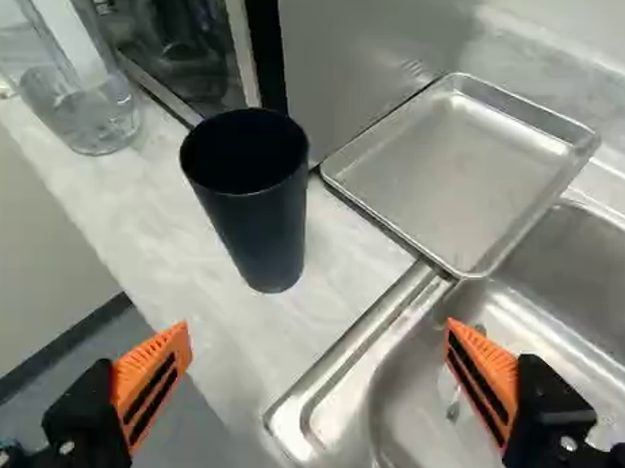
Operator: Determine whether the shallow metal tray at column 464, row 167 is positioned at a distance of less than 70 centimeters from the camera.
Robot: yep
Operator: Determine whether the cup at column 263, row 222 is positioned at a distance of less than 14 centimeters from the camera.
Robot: nope
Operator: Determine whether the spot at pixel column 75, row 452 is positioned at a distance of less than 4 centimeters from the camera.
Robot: nope
